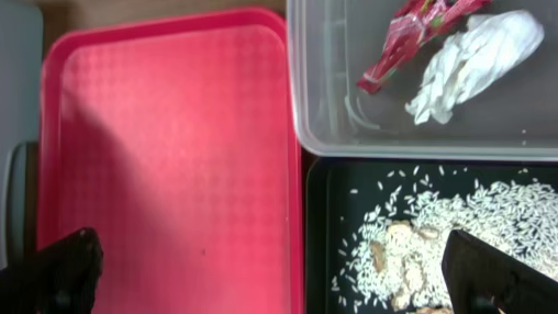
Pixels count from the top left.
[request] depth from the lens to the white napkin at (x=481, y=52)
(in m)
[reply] 0.248 m
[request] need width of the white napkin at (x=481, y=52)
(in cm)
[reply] 4.5 cm
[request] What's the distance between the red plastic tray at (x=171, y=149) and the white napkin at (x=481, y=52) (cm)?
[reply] 28.2 cm
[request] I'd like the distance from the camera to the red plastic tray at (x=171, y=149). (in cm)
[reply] 35.8 cm
